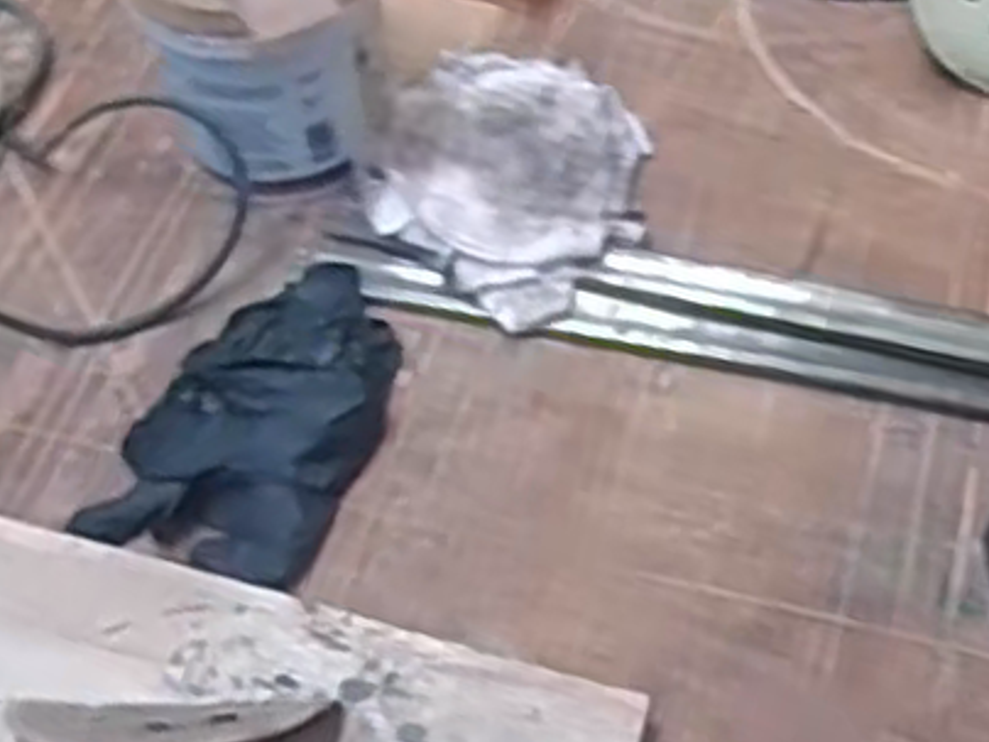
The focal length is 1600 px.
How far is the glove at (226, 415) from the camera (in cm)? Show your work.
Edge pixels: (356, 270), (166, 551)
Physical size ~ 14.7 cm
Size in the image = sqrt((356 - 166)**2 + (551 - 270)**2) = 339 px
Distance from the camera = focal length * physical size / size in the image = 1600 * 14.7 / 339 = 69.4 cm
